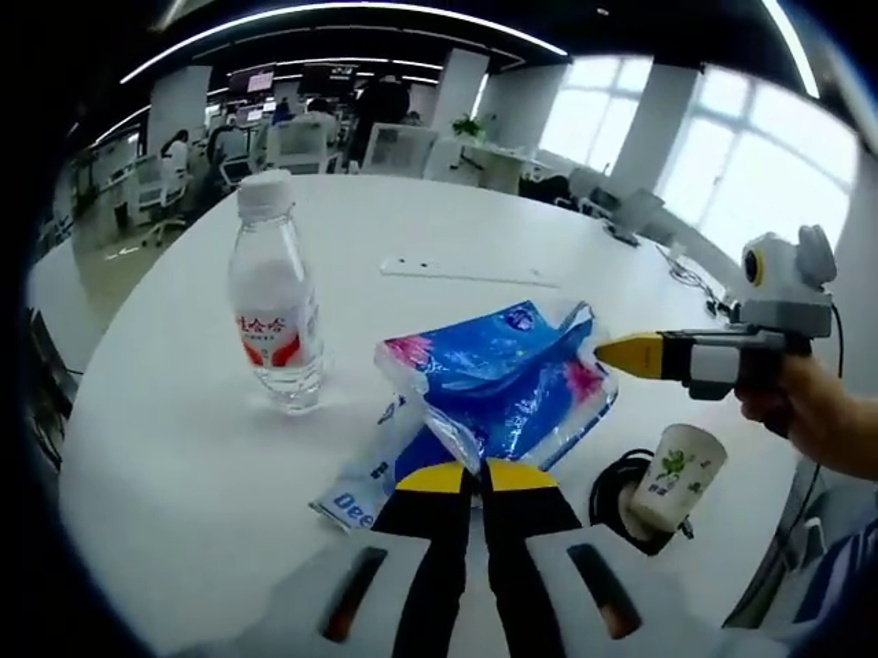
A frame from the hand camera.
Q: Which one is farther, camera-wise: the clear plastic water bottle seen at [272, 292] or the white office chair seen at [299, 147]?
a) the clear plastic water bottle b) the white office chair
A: b) the white office chair
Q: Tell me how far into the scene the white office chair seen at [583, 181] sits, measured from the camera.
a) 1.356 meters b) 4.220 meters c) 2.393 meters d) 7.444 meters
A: c) 2.393 meters
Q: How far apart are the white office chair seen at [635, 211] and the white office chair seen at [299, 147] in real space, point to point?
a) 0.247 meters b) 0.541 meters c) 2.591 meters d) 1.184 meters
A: c) 2.591 meters
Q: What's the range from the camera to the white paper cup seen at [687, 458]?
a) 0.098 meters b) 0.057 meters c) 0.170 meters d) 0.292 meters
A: c) 0.170 meters
